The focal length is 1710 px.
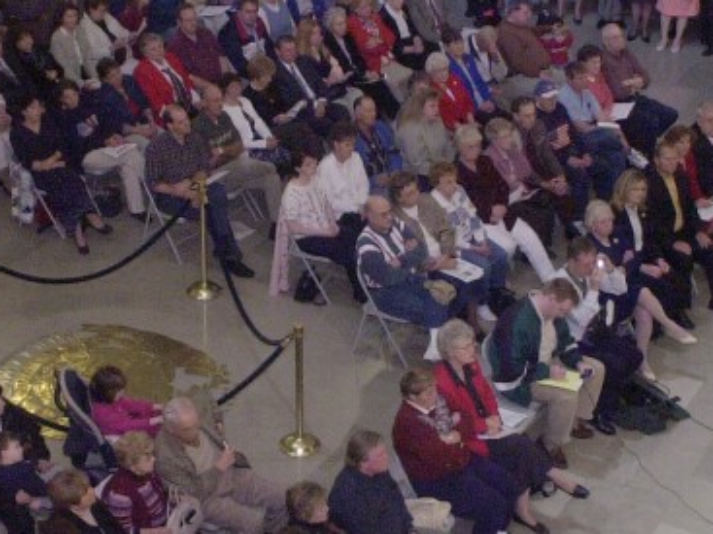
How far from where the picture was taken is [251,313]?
11015mm

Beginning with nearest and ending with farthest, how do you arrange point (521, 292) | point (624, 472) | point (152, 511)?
point (152, 511) < point (624, 472) < point (521, 292)

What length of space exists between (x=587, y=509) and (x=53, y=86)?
5029 millimetres

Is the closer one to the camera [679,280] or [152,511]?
[152,511]

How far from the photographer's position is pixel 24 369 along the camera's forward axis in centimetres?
1030

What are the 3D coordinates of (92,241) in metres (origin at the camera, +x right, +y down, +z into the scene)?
(-1.82, -0.17, 11.84)

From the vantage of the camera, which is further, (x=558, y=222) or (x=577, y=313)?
(x=558, y=222)

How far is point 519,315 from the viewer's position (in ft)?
30.3

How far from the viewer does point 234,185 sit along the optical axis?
11624mm

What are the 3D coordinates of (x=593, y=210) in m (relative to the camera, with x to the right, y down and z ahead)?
(1.40, -0.33, 10.10)

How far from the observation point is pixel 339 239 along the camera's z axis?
10802mm

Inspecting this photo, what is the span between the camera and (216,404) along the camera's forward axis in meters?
9.03

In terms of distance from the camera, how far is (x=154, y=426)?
8.86 m

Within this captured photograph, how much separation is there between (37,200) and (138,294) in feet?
3.45

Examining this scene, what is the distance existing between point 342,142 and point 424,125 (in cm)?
101

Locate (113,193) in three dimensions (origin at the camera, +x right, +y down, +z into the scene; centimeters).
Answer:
(-171, -52, 1210)

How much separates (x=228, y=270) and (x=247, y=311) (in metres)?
0.29

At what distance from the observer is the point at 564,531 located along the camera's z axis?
29.9 ft

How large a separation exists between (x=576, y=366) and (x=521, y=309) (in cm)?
64

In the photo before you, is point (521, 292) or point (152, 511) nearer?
point (152, 511)

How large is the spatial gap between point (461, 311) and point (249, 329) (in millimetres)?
1331

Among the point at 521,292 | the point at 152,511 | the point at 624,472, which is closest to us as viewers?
the point at 152,511

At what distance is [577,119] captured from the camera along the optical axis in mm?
12404
